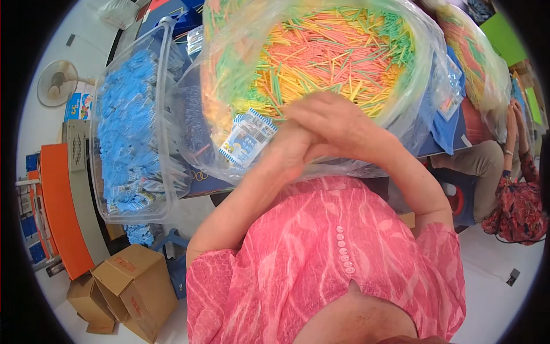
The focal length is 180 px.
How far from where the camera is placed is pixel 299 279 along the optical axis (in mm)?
177

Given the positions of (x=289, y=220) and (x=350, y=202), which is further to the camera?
(x=350, y=202)

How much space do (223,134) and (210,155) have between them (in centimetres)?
5.3

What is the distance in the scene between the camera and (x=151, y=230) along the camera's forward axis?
3.033 ft

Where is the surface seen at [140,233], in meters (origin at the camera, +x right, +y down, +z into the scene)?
(-1.051, 0.431, 0.887)

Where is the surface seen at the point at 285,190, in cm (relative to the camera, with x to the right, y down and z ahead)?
(-0.1, 2.9, 31.7)

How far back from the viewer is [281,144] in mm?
243

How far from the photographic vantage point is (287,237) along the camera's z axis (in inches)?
8.89

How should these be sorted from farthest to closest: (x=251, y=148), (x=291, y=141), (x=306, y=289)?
(x=251, y=148) → (x=291, y=141) → (x=306, y=289)

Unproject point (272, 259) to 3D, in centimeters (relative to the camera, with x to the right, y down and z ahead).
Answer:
(-1.6, 10.2, 19.5)

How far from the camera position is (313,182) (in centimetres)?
31.8

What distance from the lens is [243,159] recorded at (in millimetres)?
332

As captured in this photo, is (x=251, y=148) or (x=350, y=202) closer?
(x=350, y=202)

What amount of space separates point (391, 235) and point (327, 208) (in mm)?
109

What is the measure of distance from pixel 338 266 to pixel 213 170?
0.872 ft

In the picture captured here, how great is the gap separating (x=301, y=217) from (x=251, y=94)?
0.246 metres

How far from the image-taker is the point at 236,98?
12.23 inches

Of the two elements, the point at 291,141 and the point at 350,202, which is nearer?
the point at 291,141

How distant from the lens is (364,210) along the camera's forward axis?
0.878 feet

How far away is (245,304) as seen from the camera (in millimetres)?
150

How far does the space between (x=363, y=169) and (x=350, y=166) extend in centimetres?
2.8

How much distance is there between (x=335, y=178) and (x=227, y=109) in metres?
0.248

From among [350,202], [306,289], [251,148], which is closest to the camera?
[306,289]
